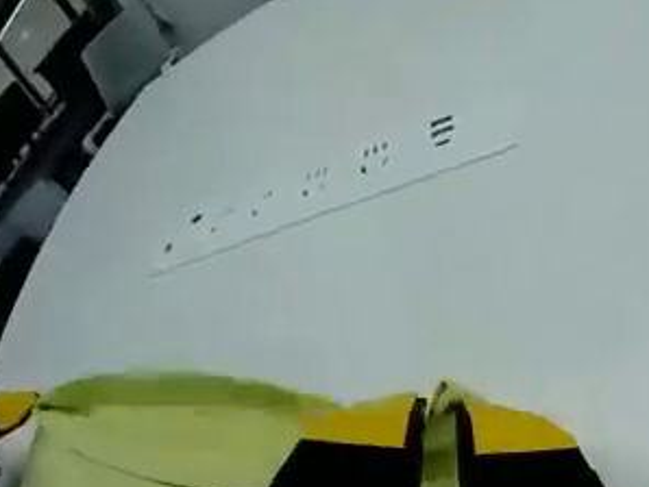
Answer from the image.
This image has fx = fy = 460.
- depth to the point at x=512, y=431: 3.4 in.
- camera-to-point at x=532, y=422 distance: 3.5 in.
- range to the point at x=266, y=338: 8.9 in.
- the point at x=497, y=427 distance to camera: 3.5 in.
